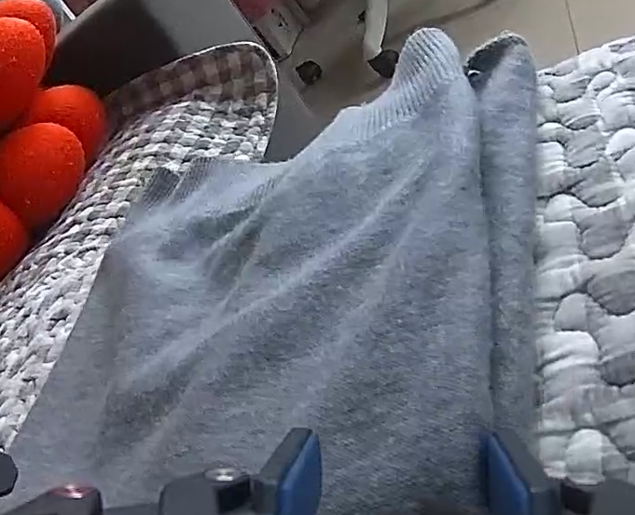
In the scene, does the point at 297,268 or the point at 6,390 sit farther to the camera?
the point at 6,390

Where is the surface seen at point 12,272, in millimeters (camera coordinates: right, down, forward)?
(-322, 13, 680)

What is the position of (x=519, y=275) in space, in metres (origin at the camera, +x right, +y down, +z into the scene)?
(0.063, 0.005, 0.210)

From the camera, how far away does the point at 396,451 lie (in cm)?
16.9

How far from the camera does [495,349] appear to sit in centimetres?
19.1

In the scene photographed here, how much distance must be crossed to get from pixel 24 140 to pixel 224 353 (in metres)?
0.568

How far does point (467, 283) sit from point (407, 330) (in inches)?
0.96

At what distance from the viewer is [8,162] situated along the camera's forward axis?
689mm

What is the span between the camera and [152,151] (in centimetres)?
72.4

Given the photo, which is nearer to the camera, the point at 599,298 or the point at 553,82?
the point at 599,298

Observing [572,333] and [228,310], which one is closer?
[572,333]

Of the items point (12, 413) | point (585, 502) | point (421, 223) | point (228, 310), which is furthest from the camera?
point (12, 413)

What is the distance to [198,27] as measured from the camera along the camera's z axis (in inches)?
33.41

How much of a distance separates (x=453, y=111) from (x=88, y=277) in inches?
11.46

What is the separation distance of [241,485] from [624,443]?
106mm

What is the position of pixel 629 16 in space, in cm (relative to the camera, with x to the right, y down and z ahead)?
(56.6, -45.5, 113.5)

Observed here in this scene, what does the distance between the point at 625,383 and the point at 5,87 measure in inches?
27.62

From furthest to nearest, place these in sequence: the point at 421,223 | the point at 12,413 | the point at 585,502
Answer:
the point at 12,413
the point at 421,223
the point at 585,502

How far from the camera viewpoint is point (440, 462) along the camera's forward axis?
0.523 feet

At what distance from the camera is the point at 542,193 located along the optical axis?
247 mm

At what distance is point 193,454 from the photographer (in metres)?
0.201

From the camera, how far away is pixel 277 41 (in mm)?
2016

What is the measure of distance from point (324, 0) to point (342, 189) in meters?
2.039
